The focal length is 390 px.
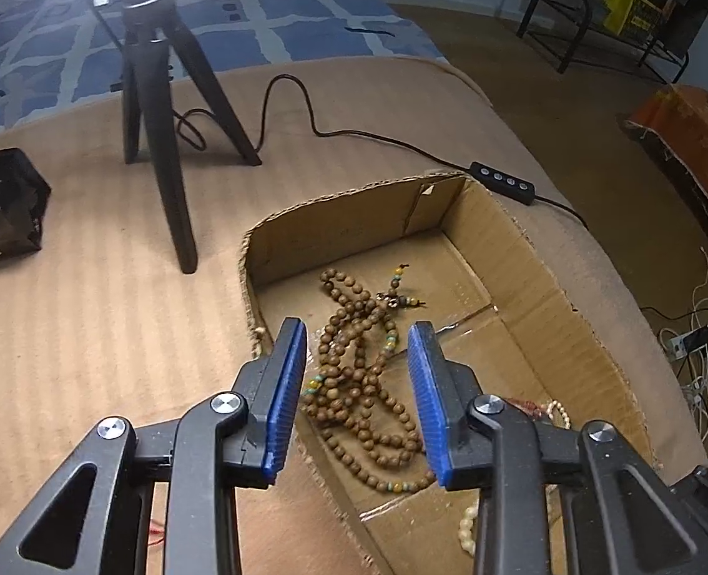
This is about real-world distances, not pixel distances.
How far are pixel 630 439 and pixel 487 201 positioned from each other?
0.194m

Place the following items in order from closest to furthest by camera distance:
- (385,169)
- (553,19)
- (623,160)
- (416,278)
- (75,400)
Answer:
(75,400)
(416,278)
(385,169)
(623,160)
(553,19)

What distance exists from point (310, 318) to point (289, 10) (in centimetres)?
54.2

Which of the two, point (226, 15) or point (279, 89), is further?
point (226, 15)

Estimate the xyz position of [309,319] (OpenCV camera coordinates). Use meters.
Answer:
(-0.028, 0.021, 0.243)

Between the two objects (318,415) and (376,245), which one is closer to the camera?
(318,415)

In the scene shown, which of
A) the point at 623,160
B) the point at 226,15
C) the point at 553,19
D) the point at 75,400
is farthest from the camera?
the point at 553,19

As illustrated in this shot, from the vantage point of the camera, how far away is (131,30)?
0.148 meters

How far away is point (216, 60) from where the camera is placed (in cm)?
39.5

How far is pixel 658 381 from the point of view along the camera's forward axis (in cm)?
27.4

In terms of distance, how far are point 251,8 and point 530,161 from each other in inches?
19.61

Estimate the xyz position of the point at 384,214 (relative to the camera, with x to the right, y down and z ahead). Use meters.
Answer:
(0.021, -0.049, 0.255)

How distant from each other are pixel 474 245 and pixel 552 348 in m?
0.095

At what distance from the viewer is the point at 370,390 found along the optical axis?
0.222m

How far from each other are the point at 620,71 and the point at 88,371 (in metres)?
2.582

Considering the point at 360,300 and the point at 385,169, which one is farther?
the point at 385,169

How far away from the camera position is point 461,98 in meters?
0.425

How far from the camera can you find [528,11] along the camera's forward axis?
131.0cm

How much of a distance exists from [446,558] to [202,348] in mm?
198

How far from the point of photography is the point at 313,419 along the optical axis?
0.211 meters

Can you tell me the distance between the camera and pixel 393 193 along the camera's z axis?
24.1 cm

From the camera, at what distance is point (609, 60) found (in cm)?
161.2

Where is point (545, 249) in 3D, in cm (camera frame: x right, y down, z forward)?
(17.5, -3.0, 31.9)
